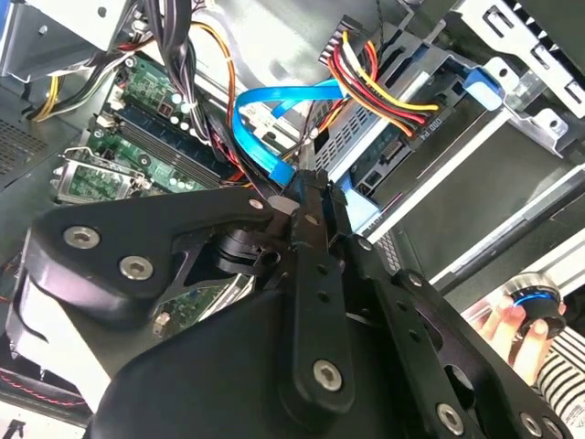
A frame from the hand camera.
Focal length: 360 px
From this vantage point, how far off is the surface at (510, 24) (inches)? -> 5in.
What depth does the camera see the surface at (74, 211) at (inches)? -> 3in.
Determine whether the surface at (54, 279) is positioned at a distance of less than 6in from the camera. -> Yes.
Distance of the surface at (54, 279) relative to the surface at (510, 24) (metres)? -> 0.16m.
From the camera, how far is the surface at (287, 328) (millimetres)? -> 72mm.
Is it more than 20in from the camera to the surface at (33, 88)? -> No.
